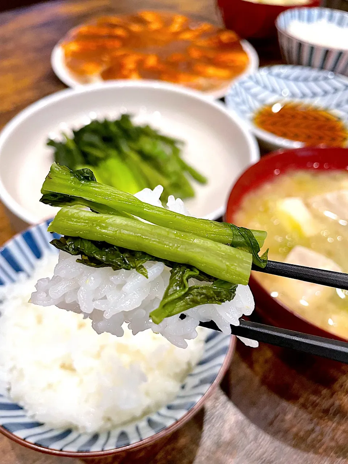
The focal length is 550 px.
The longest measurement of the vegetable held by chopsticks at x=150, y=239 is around 5.5 centimetres.
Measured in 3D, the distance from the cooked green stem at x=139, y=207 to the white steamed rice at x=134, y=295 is 2.3 centimetres.
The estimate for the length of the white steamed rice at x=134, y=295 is 5.7 centimetres.
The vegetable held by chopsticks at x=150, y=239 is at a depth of 13.5 centimetres.
